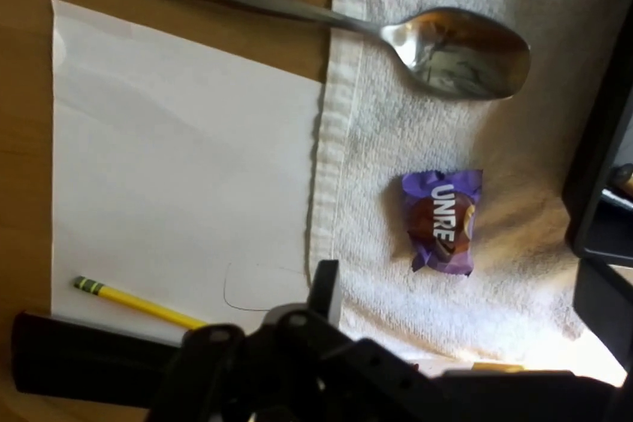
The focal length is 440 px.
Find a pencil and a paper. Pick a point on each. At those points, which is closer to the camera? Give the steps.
Pencil: at (141, 304), depth ≈ 27.9 cm
Paper: at (189, 162), depth ≈ 24.4 cm
Comparison: 24.4 < 27.9
Answer: paper
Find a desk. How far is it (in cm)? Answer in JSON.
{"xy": [21, 179], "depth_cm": 24.7}
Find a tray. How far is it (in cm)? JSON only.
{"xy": [615, 108], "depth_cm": 19.0}
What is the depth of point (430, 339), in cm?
28.5
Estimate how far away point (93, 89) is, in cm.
22.7
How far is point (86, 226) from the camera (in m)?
0.259
